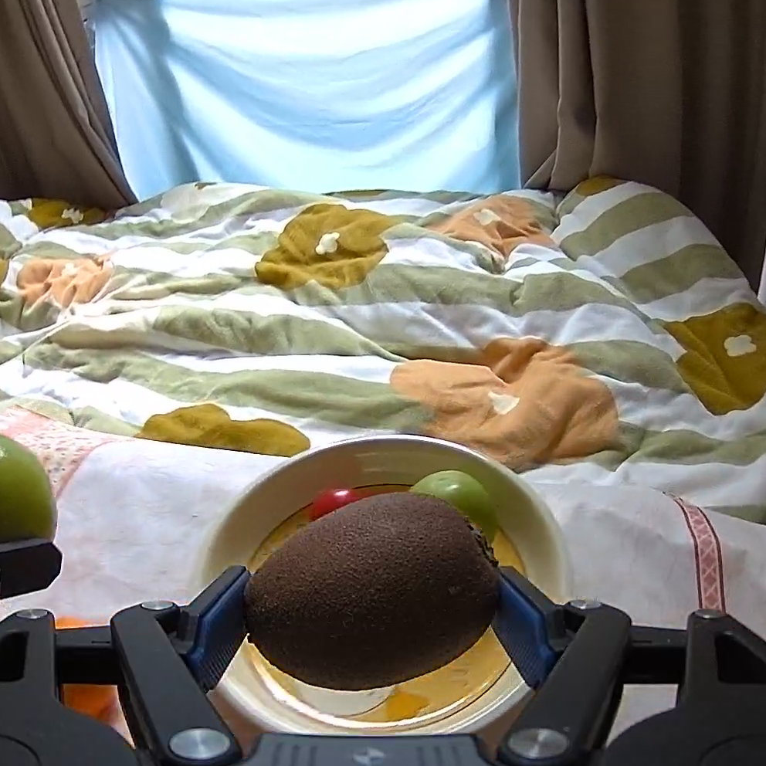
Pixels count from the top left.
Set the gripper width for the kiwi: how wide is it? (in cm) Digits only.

5.6

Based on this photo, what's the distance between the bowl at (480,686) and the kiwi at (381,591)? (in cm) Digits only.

17.7

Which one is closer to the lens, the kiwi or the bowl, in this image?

kiwi

